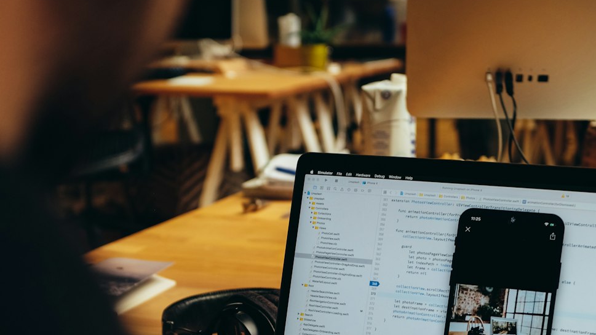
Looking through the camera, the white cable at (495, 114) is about 56.6 in away.
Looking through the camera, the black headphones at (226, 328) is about 44.1 in away.
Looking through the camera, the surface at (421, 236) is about 39.5 in away.
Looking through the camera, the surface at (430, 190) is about 39.7 in away.
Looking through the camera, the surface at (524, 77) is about 55.4 in away.
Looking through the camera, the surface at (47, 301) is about 22.9 in away.
